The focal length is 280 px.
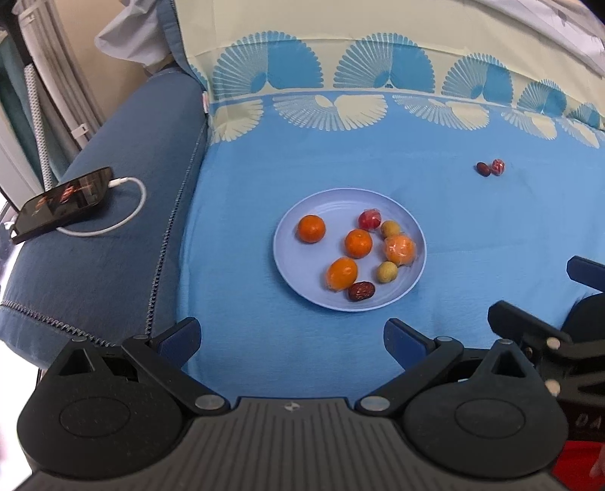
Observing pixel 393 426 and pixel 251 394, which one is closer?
pixel 393 426

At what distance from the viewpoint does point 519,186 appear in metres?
0.416

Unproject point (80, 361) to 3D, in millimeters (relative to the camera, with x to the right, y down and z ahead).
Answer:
(-77, 39, 73)

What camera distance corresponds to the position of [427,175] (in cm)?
45.6

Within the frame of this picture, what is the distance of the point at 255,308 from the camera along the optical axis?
341mm

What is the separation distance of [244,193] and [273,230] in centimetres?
10.4

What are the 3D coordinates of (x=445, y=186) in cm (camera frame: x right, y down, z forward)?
(26.5, -11.6, 43.6)

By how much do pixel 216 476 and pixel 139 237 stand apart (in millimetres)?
327

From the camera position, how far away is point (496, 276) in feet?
1.062

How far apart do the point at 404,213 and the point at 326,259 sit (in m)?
0.132

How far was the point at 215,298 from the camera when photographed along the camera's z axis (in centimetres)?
35.1

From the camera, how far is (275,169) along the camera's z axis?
50.3 cm

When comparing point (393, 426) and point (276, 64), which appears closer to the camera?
point (393, 426)

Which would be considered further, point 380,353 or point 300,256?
point 300,256

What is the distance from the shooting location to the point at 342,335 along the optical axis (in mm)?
309

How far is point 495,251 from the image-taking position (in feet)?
1.138

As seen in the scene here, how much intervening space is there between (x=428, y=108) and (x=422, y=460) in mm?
747

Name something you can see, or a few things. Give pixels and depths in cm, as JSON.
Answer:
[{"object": "dark date", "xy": [360, 291], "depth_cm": 32.1}, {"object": "blue sofa cover", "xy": [242, 211], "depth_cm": 44.3}]
